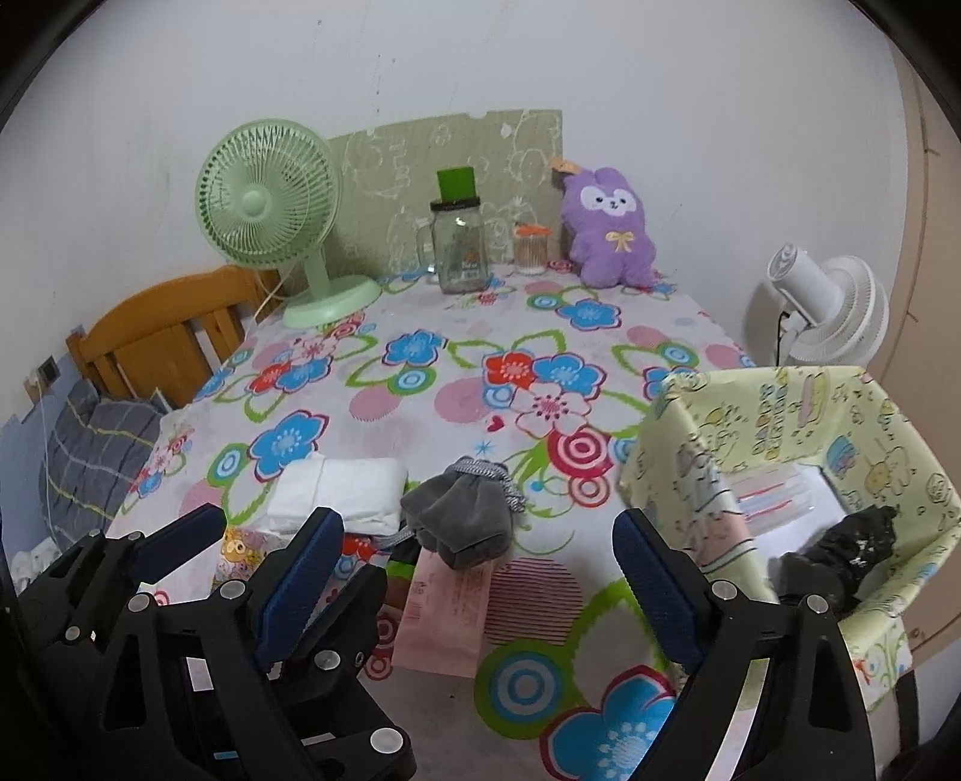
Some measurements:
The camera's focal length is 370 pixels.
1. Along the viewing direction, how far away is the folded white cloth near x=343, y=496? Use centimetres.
21.5 centimetres
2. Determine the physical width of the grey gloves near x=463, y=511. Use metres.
0.058 metres
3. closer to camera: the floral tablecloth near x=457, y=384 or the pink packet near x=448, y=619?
The pink packet
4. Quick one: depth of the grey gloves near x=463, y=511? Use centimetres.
16.5 centimetres
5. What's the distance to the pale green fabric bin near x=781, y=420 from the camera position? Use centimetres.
18.1 centimetres
